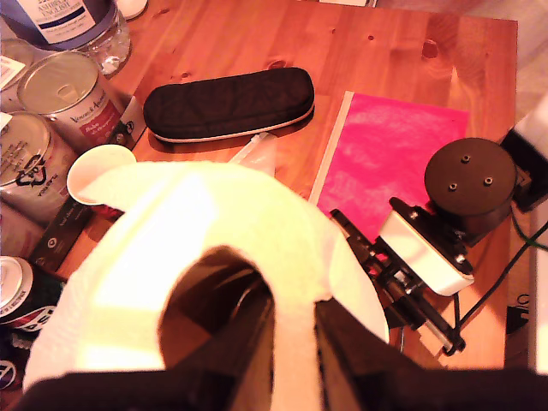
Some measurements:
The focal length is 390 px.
Input: Is the surface at (473,364) less than 300 mm from the camera? Reply YES or NO.
Output: NO
Input: Report the depth value at the surface at (529,265). In millimeters, please. Just the number.
Output: 426
Input: Estimate, in the real 3D scene, the distance from the surface at (371,175) to the surface at (372,26). In millimeters, please. Just the number.
Output: 282
Input: If you stretched a string from the surface at (366,385) straight to the surface at (488,211), how long would it be in millimeters? Just the number.
Output: 252
Input: Which is closer to the camera if you compare the surface at (371,175) and the surface at (372,26)?
Output: surface at (371,175)
